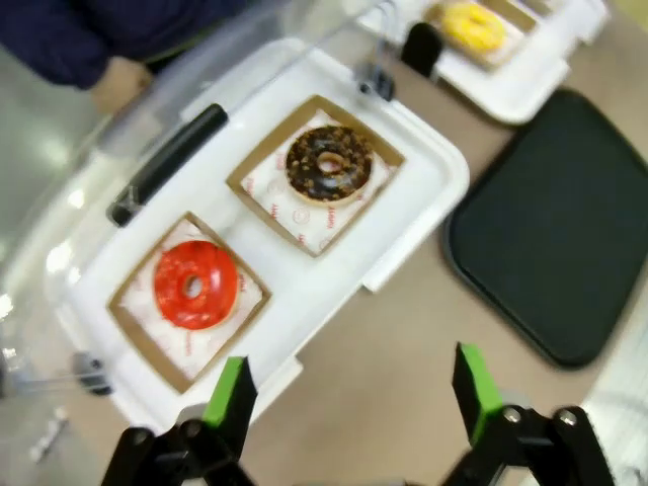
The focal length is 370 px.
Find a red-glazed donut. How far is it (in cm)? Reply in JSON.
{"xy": [196, 275], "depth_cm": 34.8}
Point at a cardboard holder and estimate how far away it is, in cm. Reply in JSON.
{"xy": [140, 339], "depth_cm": 34.9}
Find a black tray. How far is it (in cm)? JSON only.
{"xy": [545, 238], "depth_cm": 37.8}
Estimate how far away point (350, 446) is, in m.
0.34
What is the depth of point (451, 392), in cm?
35.0
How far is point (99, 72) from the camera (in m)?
0.42
